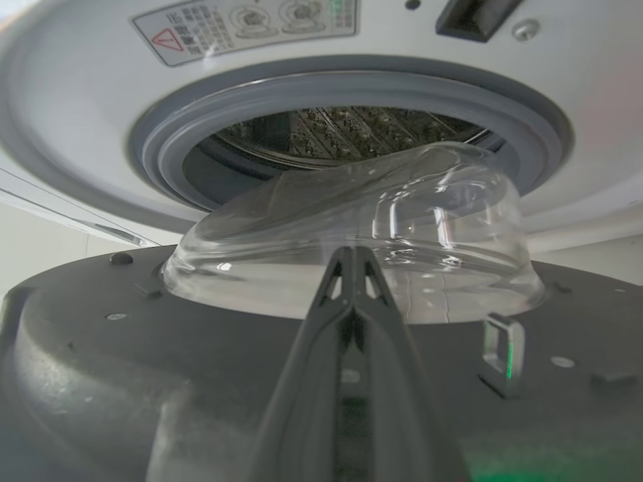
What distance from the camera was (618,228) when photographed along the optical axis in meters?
0.39

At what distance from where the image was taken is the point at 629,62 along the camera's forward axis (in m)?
0.14

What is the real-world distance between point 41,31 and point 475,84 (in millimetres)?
186

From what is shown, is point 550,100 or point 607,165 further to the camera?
point 607,165

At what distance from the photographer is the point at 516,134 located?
0.20 meters

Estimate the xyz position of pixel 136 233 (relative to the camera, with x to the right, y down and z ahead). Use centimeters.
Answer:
(-23.5, -0.9, 43.7)

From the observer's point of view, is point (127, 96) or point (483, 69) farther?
point (127, 96)

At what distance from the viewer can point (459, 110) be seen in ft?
0.59

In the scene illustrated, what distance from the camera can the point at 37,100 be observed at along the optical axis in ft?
0.57

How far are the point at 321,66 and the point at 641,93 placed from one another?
169 mm

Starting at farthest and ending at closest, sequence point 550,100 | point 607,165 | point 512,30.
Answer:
point 607,165, point 550,100, point 512,30

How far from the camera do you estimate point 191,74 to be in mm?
160

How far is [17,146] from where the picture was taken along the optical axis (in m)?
0.21

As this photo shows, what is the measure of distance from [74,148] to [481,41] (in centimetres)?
25.5

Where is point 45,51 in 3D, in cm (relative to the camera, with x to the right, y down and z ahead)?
(-11.3, -7.8, 13.8)

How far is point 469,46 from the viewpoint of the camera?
0.446ft

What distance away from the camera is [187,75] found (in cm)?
16.1

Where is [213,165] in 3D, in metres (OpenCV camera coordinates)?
(-0.110, -0.078, 0.346)

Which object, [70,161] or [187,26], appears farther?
[70,161]

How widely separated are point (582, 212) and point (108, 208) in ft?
1.58

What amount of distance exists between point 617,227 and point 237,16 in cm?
47.8

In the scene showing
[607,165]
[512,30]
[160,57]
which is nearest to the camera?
[512,30]

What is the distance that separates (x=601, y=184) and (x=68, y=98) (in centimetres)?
39.1
